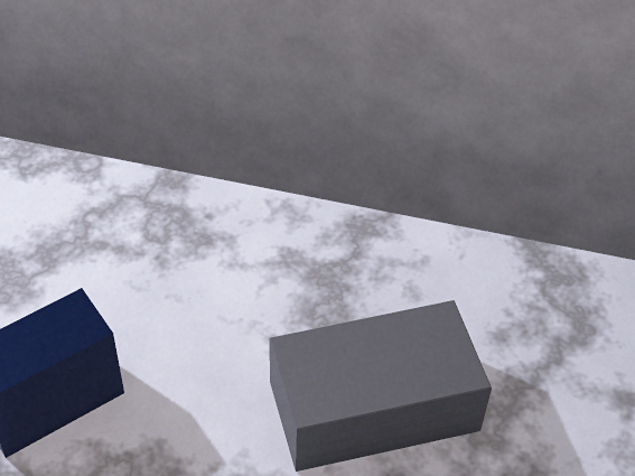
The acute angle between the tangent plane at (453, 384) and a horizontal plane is 0 deg.
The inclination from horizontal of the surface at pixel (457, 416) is 90 deg.
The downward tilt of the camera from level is 51 deg.
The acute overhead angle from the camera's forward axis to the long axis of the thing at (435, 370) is 73 deg.
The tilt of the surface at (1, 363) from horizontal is 0 deg.
